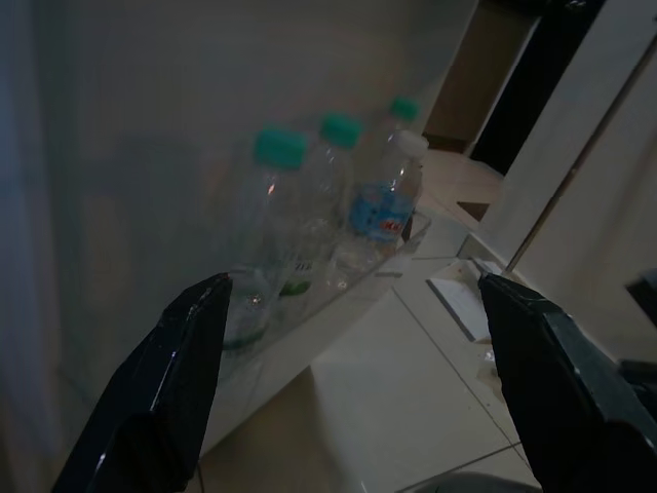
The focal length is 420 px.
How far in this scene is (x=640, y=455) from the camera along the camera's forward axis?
6.1cm

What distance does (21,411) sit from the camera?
21.4 cm

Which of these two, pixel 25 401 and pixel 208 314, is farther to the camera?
pixel 25 401

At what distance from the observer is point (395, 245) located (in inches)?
16.49

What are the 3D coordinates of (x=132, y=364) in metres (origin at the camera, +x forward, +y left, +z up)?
(0.072, 0.035, -0.021)

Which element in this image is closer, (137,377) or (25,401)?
(137,377)

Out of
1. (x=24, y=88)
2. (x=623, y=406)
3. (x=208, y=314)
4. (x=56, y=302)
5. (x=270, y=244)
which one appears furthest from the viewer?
(x=270, y=244)

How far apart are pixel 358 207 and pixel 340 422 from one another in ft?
1.846

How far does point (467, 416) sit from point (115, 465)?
92.3 cm

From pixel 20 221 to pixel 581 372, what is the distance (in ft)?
0.628

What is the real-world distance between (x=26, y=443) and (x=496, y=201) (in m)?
1.164

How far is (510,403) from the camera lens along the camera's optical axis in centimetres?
8.9

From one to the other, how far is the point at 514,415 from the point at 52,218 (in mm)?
190

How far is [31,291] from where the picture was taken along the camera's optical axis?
17.9cm

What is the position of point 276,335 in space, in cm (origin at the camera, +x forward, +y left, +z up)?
(31.4, 4.2, -7.0)

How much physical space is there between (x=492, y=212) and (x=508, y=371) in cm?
118.0

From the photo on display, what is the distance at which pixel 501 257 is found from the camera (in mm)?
1152

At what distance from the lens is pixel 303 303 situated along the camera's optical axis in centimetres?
34.1

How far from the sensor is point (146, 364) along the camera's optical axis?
0.072 m

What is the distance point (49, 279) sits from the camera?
0.182 m

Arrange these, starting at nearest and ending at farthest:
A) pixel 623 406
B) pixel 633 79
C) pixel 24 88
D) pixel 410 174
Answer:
pixel 623 406
pixel 24 88
pixel 410 174
pixel 633 79

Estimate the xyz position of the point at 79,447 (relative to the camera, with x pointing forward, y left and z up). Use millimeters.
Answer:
(61, 38, -31)

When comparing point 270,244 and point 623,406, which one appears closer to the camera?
point 623,406
